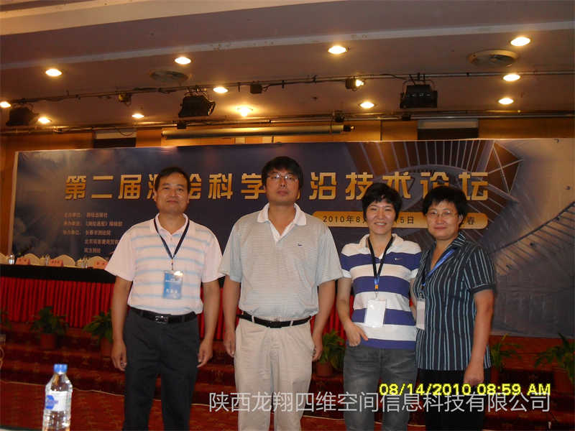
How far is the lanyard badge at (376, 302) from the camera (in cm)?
253.0
